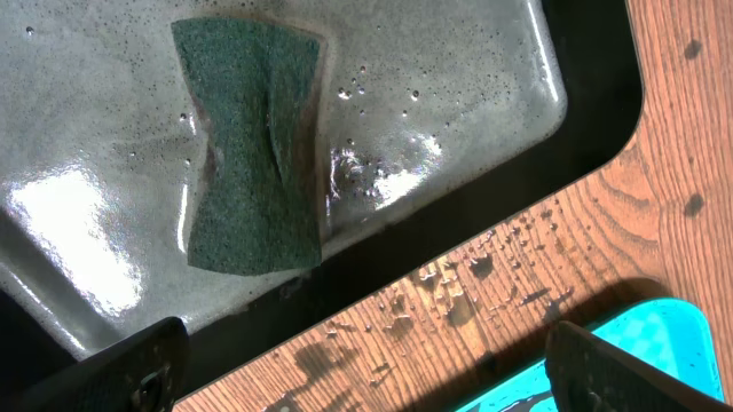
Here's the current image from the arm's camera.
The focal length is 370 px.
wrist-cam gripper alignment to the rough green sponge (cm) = left by 3.9, then up by 6.3
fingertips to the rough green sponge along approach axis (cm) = 6.0
